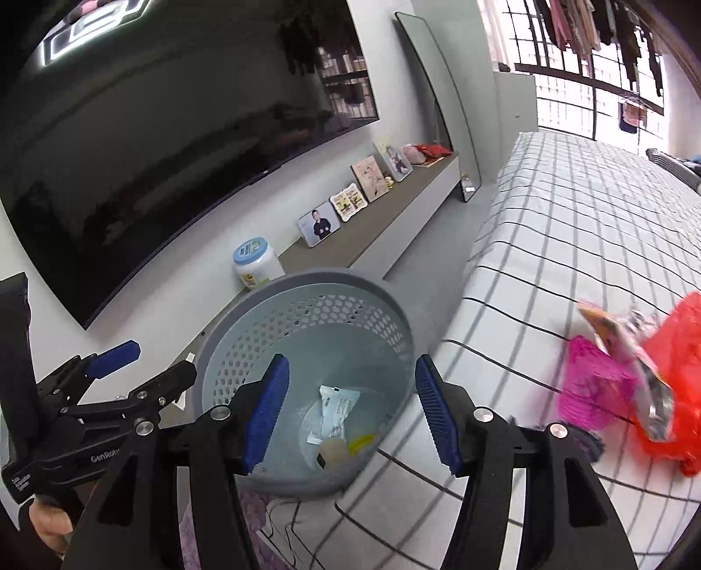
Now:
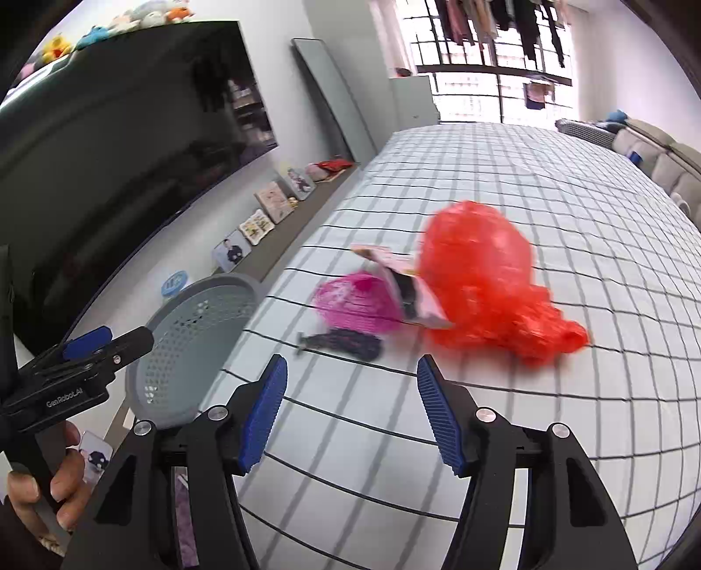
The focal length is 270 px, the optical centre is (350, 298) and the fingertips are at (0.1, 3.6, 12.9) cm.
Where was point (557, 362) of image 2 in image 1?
out of view
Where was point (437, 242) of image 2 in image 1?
[680, 337]
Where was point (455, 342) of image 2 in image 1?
[667, 456]
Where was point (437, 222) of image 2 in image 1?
[681, 310]
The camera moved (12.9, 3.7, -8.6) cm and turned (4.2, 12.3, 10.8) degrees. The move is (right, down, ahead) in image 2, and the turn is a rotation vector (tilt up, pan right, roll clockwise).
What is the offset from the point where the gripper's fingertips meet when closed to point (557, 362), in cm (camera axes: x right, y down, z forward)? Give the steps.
Match in image 1: out of view, so can't triangulate
Depth by eye ≈ 15.7 cm
Right of the camera ≈ 15.9 cm
Down from the camera ≈ 5.0 cm
Offset = (right, down, depth) - fingertips = (15.9, 5.0, 15.7) - (0.1, 3.6, 12.9) = (15.8, 1.4, 2.8) cm
Would closing now pinch that exact spot? no
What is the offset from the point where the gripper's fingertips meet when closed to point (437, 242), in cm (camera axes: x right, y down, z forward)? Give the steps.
Match in image 1: (680, 337)
Lens distortion: too large to triangulate
Depth by eye ≈ 18.1 cm
Right of the camera ≈ 6.1 cm
Down from the camera ≈ -3.9 cm
Offset = (right, down, depth) - fingertips = (6.1, -3.9, 18.1) - (0.1, 3.6, 12.9) = (6.0, -7.5, 5.2) cm
Would closing now pinch that exact spot? no
